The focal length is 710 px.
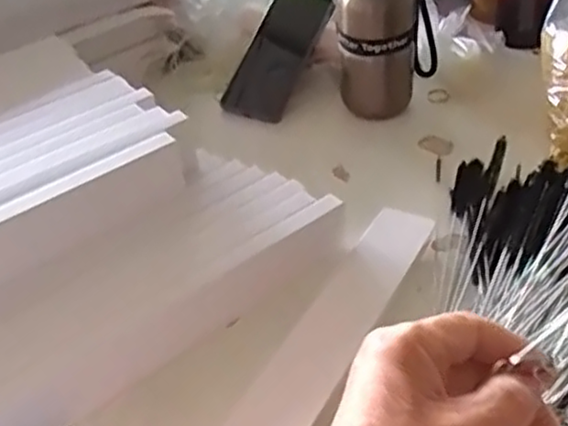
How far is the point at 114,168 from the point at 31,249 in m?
0.084

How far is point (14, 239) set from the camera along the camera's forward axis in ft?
1.670

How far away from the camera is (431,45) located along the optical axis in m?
0.706

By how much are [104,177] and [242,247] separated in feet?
0.379

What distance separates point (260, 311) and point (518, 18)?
0.463m

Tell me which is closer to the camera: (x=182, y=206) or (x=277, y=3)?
(x=182, y=206)

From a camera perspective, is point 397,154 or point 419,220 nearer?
point 419,220

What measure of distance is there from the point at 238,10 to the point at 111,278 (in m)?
0.431

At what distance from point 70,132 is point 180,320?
18.8 centimetres

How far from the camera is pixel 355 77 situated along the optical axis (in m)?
0.704

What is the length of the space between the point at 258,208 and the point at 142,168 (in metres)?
0.094

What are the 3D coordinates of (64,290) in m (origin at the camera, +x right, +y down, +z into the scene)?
(-0.150, 0.053, 0.484)

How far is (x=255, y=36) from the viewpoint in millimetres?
781

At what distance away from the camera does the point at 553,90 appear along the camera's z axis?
659 millimetres

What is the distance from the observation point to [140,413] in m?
0.502

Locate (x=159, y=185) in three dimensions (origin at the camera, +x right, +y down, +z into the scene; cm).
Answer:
(-9.7, -2.1, 55.4)

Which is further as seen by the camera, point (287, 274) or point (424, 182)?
point (424, 182)

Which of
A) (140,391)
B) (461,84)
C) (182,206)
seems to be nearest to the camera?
(140,391)

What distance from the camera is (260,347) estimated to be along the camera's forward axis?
21.41 inches

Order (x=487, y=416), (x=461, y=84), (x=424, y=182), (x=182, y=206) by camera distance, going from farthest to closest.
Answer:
(x=461, y=84) > (x=424, y=182) > (x=182, y=206) > (x=487, y=416)

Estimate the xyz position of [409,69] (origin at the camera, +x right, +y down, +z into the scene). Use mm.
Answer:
(124, -143, 703)

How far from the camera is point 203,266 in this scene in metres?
0.517

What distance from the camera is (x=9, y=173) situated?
0.542 metres
